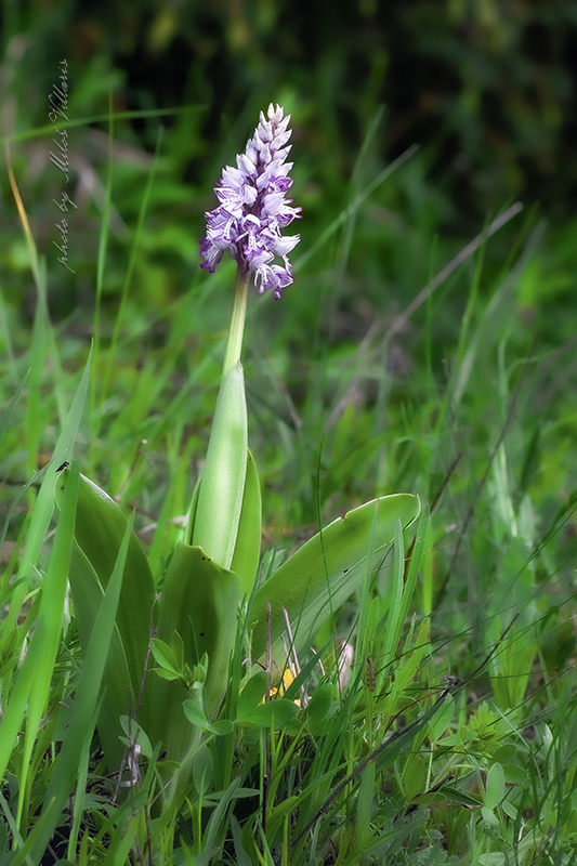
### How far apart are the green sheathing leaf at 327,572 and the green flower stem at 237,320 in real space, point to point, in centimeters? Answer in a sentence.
The Euclidean distance from the green sheathing leaf at 327,572 to the green flower stem at 237,320 measures 9.9 cm.

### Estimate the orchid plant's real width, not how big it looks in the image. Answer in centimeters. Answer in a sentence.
Side to side, the width of the orchid plant is about 12.1 cm.

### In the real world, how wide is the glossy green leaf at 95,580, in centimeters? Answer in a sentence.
Measured across, the glossy green leaf at 95,580 comes to 3.0 cm.

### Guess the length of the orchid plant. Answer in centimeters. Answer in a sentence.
End to end, the orchid plant spans about 25.7 cm.

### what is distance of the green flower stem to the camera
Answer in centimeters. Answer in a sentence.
Along the camera's viewing axis, the green flower stem is 42.2 cm out.

